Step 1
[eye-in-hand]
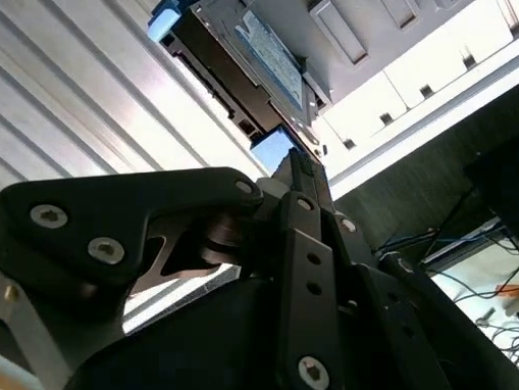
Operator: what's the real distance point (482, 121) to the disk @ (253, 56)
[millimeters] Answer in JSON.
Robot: {"value_mm": 1136}
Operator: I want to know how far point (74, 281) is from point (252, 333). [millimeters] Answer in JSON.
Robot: {"value_mm": 33}
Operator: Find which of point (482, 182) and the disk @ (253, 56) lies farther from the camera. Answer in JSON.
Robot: {"value": "point (482, 182)"}
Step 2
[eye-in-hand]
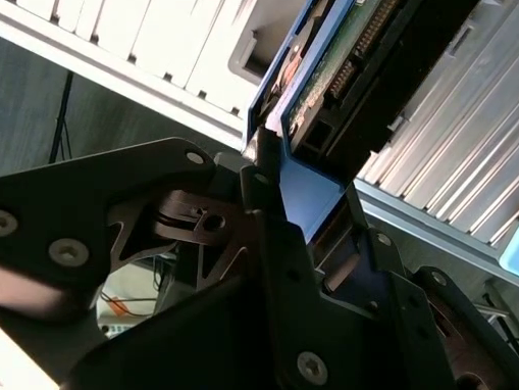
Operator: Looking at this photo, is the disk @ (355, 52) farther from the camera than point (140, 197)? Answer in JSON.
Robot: {"value": true}
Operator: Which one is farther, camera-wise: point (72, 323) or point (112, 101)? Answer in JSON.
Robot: {"value": "point (112, 101)"}
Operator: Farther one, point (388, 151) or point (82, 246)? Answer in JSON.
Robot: {"value": "point (388, 151)"}
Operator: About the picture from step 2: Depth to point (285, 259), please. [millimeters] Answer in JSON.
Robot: {"value_mm": 85}
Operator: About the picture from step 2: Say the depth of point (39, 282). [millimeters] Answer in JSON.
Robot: {"value_mm": 65}
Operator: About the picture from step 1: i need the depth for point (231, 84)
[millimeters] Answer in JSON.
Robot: {"value_mm": 195}
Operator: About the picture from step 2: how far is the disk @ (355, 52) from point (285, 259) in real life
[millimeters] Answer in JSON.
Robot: {"value_mm": 72}
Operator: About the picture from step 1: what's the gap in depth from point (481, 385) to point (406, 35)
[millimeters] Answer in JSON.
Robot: {"value_mm": 226}
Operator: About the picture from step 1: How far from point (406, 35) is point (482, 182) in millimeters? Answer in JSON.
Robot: {"value_mm": 977}
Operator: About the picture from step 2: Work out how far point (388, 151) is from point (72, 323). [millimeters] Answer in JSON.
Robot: {"value_mm": 451}
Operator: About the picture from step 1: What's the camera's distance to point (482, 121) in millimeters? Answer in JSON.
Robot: {"value_mm": 1137}
